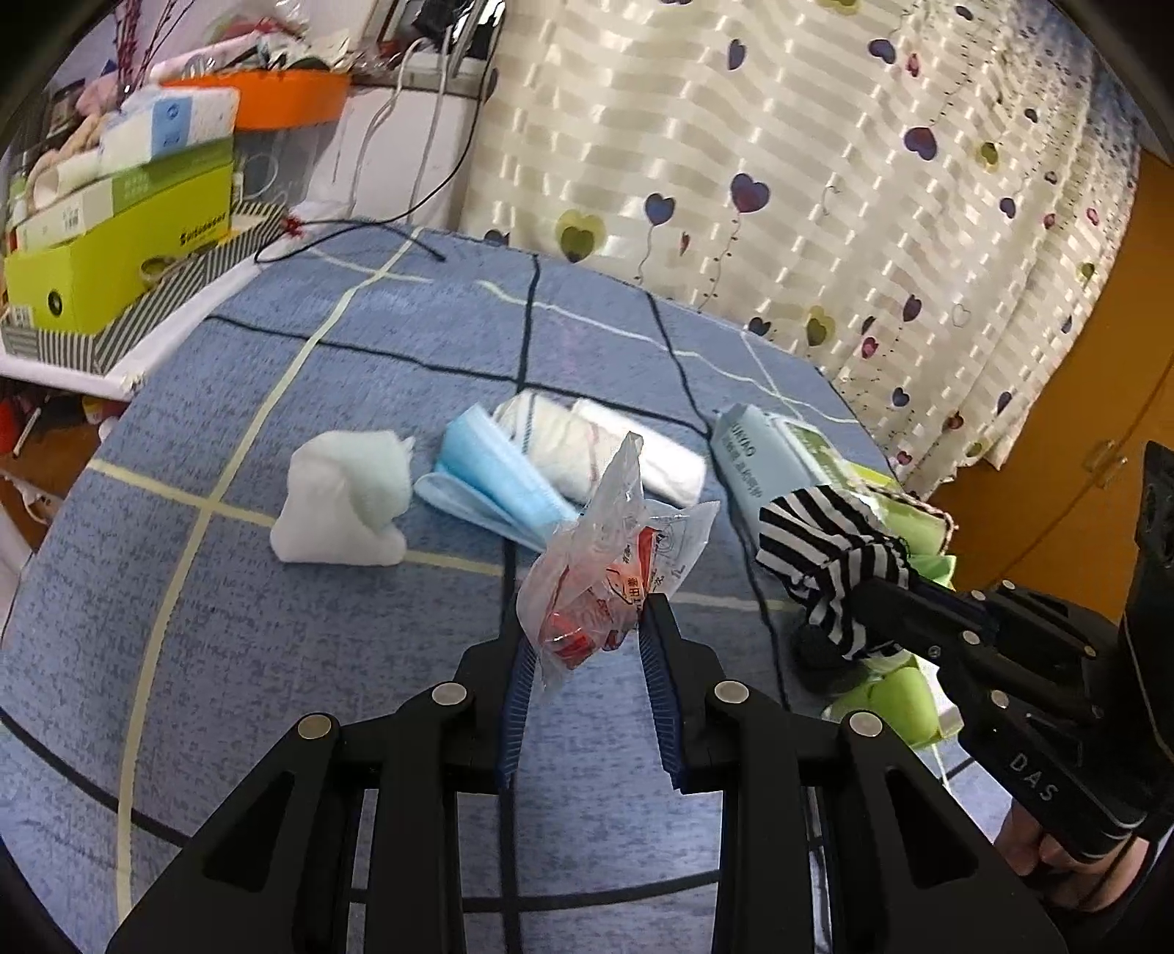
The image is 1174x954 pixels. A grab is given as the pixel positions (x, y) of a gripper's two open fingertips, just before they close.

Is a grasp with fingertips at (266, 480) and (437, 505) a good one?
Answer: Yes

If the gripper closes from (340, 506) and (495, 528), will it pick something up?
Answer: No

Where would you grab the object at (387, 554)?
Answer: [[262, 511], [429, 500]]

